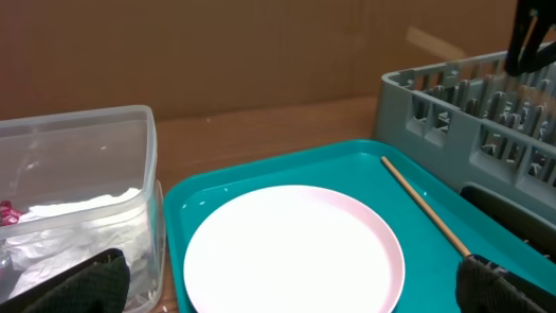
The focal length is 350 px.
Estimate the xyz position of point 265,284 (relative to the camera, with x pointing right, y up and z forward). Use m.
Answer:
(-0.010, -0.107, 0.291)

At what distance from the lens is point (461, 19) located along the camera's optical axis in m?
0.642

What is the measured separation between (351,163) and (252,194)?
0.511ft

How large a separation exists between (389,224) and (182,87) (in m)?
0.398

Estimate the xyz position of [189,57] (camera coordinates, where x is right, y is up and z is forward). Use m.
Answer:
(-0.142, 0.158, 0.554)

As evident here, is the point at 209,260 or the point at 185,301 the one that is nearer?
the point at 185,301

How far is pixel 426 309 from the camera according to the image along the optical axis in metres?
0.269

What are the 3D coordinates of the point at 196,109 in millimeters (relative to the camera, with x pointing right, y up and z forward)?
(-140, 81, 601)

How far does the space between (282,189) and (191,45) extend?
1.008ft

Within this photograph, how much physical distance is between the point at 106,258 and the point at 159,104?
528mm

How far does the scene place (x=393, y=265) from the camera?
29.2 centimetres

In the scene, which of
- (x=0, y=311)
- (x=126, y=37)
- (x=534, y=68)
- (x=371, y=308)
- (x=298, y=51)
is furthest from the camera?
(x=298, y=51)

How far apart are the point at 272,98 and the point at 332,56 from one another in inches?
5.15

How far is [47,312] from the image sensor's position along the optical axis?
6.8cm

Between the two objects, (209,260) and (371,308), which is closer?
(371,308)

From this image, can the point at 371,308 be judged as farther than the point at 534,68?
No

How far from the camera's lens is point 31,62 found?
50.5cm

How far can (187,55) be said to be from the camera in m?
0.552

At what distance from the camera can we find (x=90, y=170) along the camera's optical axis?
0.386 m

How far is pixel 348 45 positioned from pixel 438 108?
0.877 feet

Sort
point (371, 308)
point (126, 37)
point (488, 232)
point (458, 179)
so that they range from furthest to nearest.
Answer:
point (126, 37) > point (458, 179) > point (488, 232) > point (371, 308)

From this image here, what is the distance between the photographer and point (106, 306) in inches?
3.47

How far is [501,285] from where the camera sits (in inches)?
2.93
